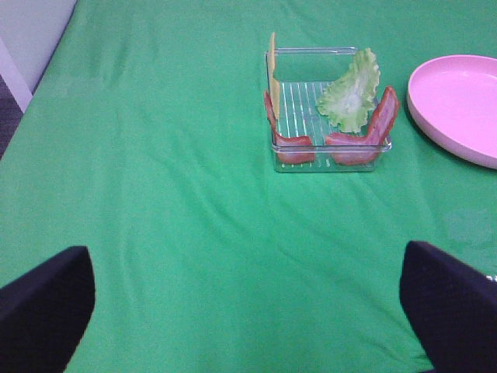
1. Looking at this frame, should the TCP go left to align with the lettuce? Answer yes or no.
No.
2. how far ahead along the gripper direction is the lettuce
Roughly 16.6in.
